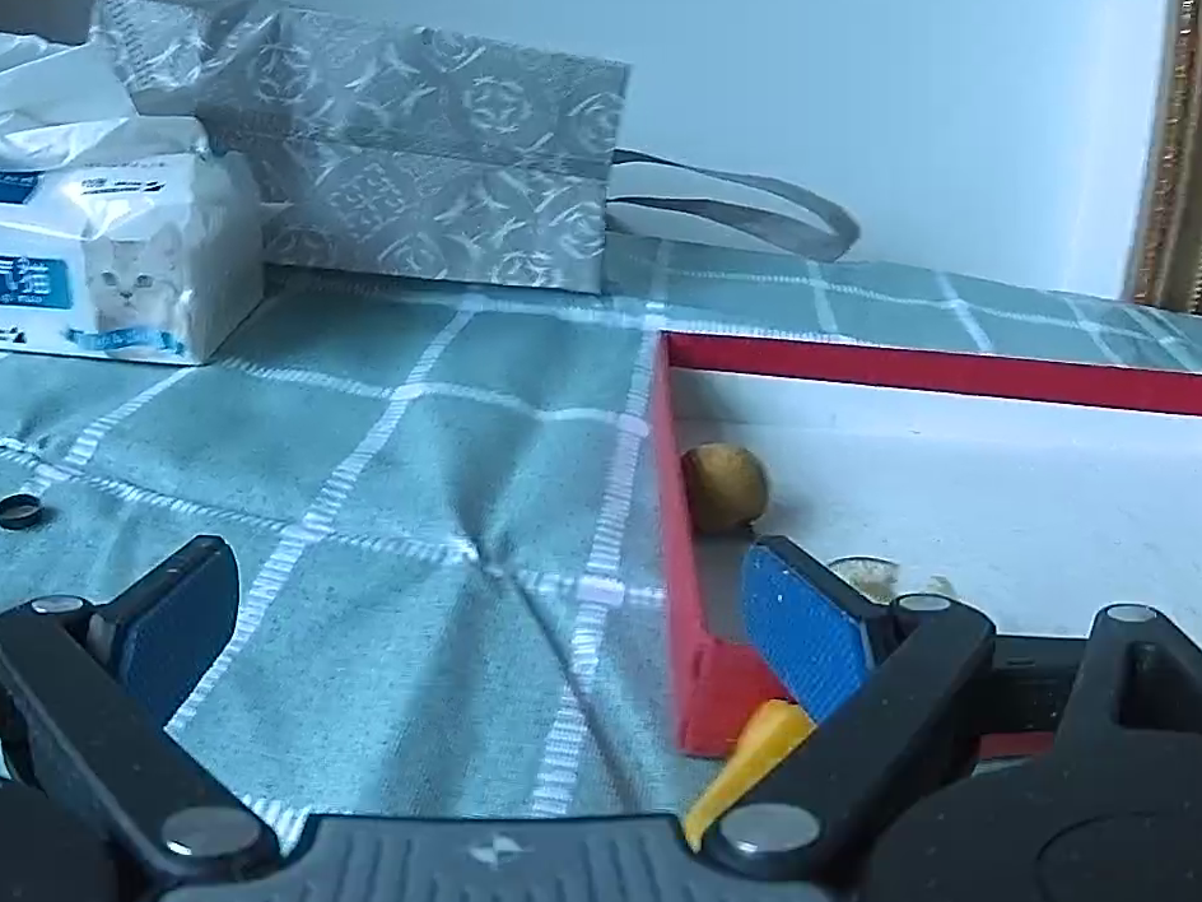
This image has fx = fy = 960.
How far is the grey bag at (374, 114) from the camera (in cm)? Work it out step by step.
Physical size ~ 12.2 cm
Edges: (348, 269), (389, 26)
Size in the image = sqrt((389 - 348)**2 + (269 - 26)**2) = 246 px
Distance = focal length * physical size / size in the image = 960 * 12.2 / 246 = 47.6 cm
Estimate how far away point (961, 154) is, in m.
0.694
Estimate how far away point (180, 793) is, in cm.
6.4
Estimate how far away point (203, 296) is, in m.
0.371
